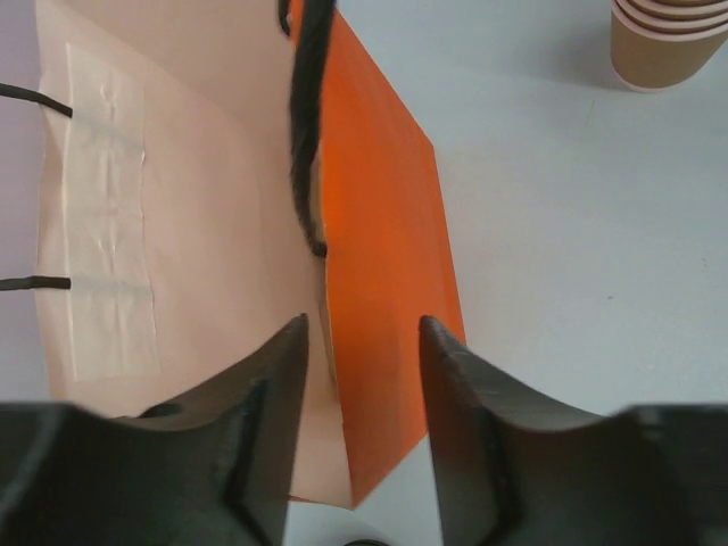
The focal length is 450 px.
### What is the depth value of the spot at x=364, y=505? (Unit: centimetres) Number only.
37.9

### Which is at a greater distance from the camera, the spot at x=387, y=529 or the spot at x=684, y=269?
spot at x=387, y=529

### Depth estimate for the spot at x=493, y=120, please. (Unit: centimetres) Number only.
37.9

